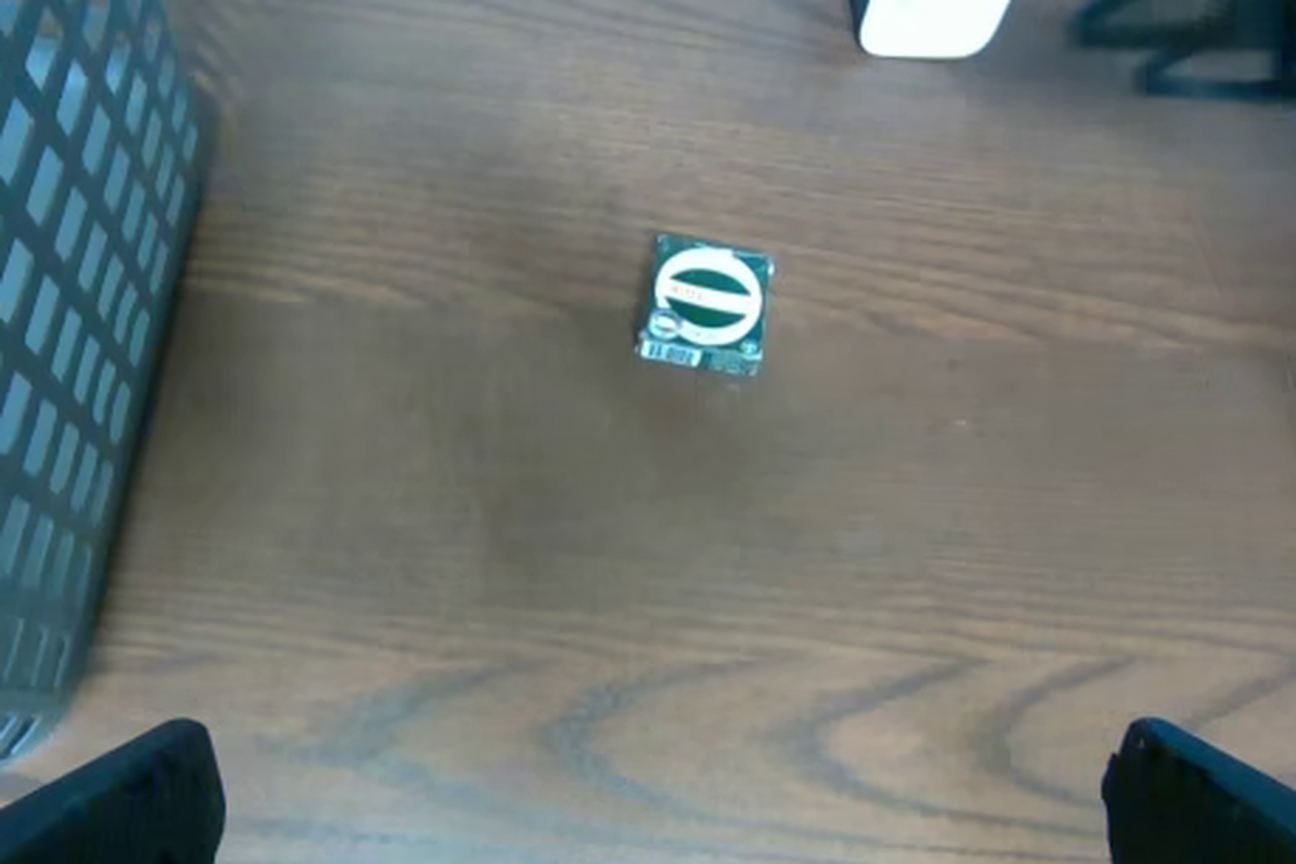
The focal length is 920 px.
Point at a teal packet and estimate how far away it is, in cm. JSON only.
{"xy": [701, 331], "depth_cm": 47.6}
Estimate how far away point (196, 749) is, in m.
0.09
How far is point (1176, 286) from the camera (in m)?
0.56
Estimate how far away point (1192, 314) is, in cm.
55.0
